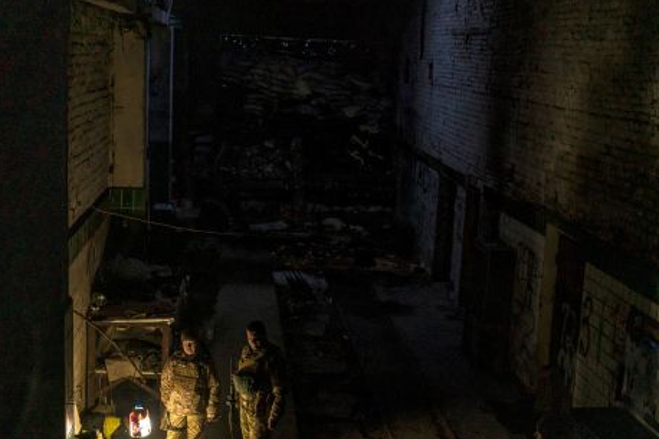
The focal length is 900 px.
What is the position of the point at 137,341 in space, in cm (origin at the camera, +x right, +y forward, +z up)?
(-225, 1067, -144)

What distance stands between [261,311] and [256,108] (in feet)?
28.1

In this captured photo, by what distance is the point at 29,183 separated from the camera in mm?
6693

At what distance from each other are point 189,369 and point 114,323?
4.91 feet

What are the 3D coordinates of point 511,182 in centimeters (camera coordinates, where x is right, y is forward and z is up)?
(271, 1332, 56)

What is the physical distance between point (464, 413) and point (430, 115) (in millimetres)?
8720

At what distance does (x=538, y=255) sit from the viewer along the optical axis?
12008mm

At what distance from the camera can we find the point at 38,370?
7.13 meters

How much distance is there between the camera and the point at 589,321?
33.6ft

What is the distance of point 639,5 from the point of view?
908 cm

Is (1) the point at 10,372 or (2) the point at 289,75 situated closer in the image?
(1) the point at 10,372

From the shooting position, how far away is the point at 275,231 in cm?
2111

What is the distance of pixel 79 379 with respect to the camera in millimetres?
9493

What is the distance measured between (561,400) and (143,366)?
4882 millimetres

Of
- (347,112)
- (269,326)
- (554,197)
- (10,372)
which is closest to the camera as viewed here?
(10,372)

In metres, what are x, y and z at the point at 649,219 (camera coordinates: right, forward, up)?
(3.11, 8.63, 0.00)

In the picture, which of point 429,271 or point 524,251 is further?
point 429,271

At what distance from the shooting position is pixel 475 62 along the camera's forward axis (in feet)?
51.1

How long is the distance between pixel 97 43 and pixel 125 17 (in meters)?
0.95

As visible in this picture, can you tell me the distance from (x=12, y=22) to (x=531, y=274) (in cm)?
813

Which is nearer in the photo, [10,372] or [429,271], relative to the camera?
[10,372]

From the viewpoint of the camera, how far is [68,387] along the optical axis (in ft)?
25.9

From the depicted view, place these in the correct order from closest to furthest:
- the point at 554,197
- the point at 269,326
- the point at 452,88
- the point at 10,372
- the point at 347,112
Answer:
the point at 10,372, the point at 554,197, the point at 269,326, the point at 452,88, the point at 347,112
